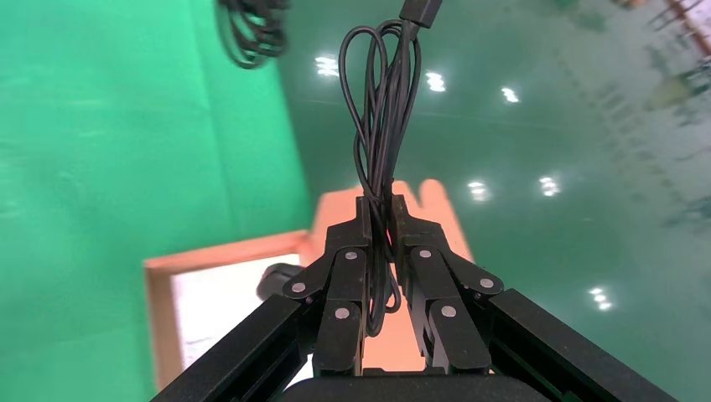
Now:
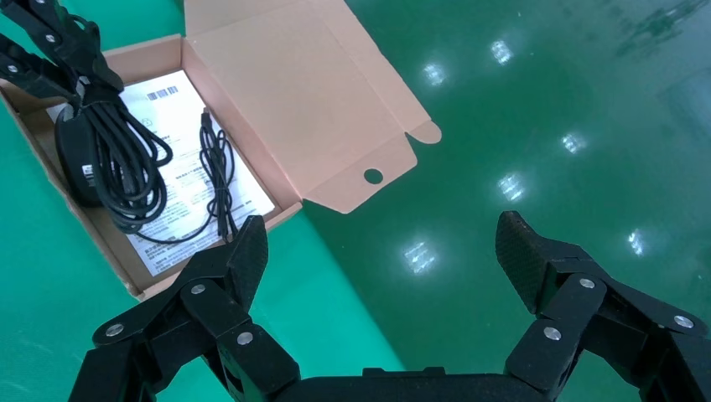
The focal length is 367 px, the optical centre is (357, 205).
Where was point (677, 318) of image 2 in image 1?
on the gripper
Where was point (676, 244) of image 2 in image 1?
out of view
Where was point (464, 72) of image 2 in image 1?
[552, 305]
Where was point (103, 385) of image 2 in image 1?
on the gripper
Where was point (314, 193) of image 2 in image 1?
out of view
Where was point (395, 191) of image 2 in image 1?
out of view
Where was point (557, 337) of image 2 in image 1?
on the gripper
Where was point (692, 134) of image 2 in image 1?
out of view
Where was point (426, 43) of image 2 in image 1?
[521, 265]
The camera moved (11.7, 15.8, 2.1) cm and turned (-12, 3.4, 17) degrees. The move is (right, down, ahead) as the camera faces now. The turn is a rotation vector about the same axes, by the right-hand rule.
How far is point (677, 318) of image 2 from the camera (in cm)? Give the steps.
Same point in image 1: it moves with the camera, so can't triangulate
Depth ≈ 8.7 cm
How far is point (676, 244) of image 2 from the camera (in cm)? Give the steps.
Same point in image 1: out of view, so can't triangulate
Depth ≈ 62.6 cm
